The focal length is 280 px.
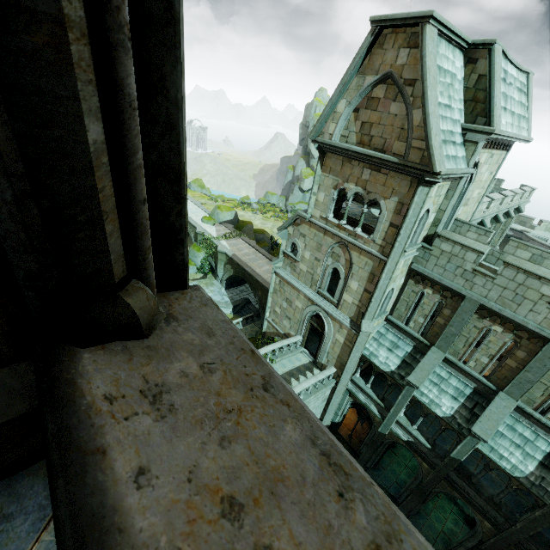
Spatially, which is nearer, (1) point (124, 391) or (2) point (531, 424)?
(1) point (124, 391)

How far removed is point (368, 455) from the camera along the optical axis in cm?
1806

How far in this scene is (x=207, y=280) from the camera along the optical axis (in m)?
33.3

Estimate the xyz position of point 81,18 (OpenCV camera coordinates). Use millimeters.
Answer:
(-465, -615, 660)

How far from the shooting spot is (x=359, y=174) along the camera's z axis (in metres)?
13.0

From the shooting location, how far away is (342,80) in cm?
1183

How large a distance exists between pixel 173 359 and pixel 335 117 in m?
14.6

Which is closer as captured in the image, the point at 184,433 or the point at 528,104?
the point at 184,433

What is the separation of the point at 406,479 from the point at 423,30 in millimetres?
24730

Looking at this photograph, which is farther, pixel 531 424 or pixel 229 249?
pixel 229 249

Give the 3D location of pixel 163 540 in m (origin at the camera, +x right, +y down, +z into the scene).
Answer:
(-0.24, 0.56, 0.58)

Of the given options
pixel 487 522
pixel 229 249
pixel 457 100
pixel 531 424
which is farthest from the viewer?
pixel 229 249

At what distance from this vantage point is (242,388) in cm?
99

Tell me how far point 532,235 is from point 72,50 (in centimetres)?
5313

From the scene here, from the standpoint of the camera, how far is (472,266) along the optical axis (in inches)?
488

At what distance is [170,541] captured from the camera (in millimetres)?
584

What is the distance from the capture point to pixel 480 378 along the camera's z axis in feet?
43.5

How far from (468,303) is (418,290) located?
7.83 feet

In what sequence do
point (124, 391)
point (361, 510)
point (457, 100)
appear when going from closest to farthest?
point (361, 510) → point (124, 391) → point (457, 100)

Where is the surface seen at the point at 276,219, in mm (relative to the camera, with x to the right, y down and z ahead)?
(249, -10727, 53219)

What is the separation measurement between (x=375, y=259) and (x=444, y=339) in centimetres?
555

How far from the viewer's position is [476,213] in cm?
1788

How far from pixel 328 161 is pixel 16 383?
15.0 meters
